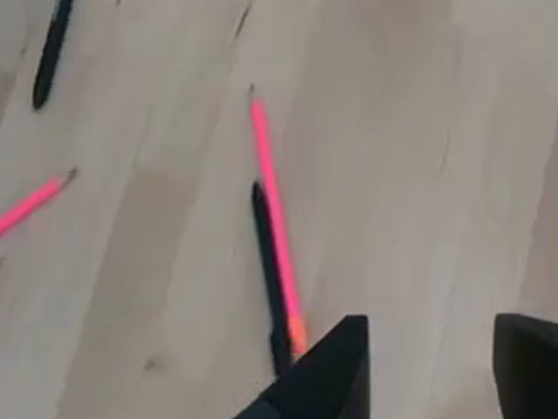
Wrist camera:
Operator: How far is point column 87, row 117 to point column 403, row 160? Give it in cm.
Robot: Approximately 22.1 cm
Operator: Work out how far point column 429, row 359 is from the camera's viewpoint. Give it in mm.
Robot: Approximately 404 mm
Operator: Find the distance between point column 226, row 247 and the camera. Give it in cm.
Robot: Approximately 42.8 cm
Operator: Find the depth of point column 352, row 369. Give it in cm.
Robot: Approximately 7.9 cm
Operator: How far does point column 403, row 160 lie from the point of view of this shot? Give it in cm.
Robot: Approximately 43.0 cm
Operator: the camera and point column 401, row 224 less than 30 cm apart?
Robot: No
